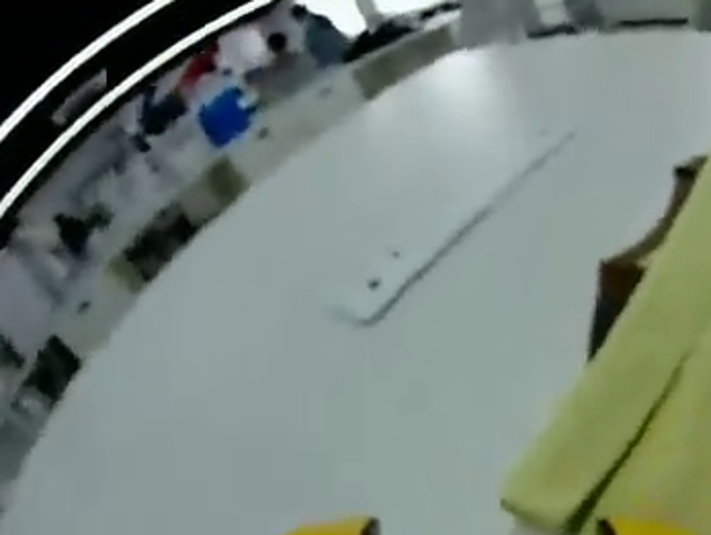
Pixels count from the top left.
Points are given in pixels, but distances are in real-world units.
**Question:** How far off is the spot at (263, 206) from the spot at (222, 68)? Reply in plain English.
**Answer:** My estimate is 5.739m.

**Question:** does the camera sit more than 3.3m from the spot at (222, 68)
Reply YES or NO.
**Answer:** YES

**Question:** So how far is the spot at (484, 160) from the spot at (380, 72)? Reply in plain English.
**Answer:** Estimated: 2.261m.

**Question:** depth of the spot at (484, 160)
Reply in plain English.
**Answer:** Looks like 0.391m.

